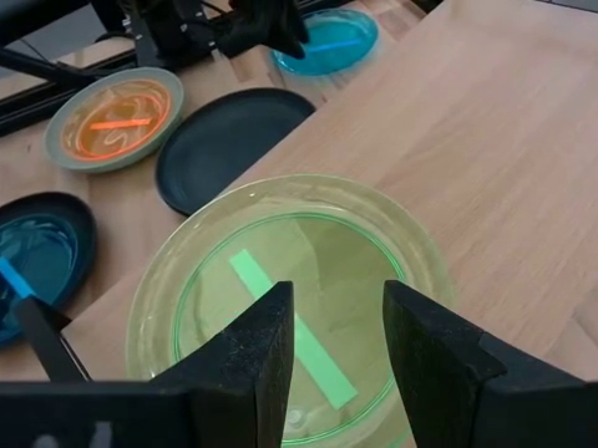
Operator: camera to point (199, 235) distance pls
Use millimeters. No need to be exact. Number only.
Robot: 238
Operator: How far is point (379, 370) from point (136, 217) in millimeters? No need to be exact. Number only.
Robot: 371
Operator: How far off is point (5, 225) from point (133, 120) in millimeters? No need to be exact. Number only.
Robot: 209
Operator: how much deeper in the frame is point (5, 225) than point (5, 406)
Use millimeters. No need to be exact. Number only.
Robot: 440
